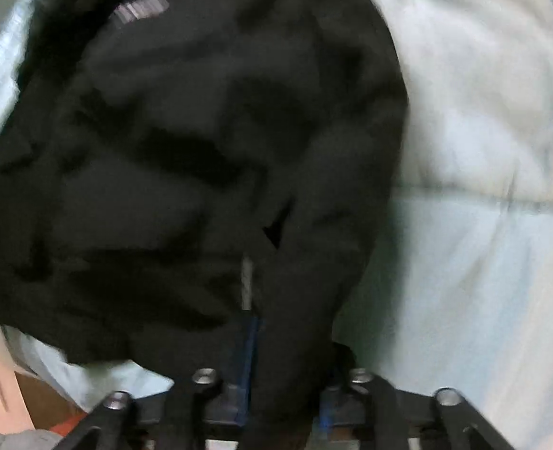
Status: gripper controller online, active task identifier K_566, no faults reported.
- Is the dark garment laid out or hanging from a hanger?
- Laid out
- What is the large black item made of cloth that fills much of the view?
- It appears to be a black long-sleeved garment, such as a jacket.
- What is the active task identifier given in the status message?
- K_566
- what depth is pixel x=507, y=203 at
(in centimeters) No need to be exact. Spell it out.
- eleven centimetres
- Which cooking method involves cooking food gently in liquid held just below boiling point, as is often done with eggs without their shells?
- Poaching
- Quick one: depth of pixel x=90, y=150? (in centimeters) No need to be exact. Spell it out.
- nineteen centimetres
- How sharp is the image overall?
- The image is rather soft and blurry, with little fine detail visible in the fabric.
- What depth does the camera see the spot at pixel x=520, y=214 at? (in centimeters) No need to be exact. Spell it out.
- eleven centimetres
